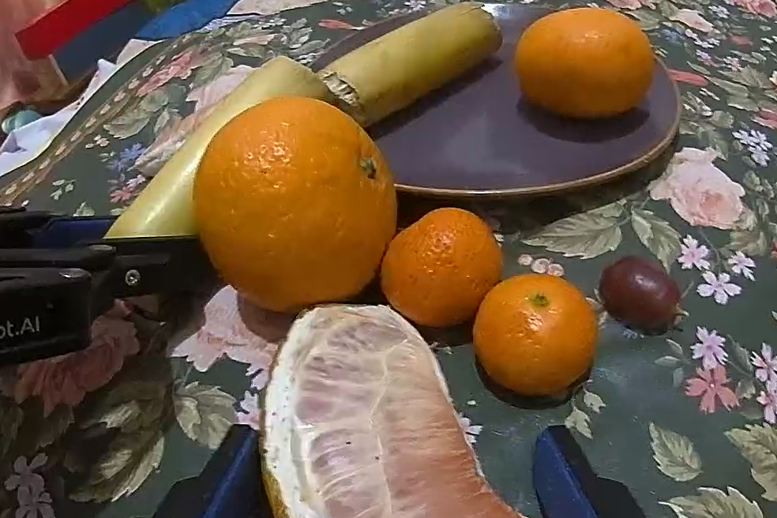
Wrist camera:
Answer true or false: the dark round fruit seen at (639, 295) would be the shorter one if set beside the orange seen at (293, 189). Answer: True
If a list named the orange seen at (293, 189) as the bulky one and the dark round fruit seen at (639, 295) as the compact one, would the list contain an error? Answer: No
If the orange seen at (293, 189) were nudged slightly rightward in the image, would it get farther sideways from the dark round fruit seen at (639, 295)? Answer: No
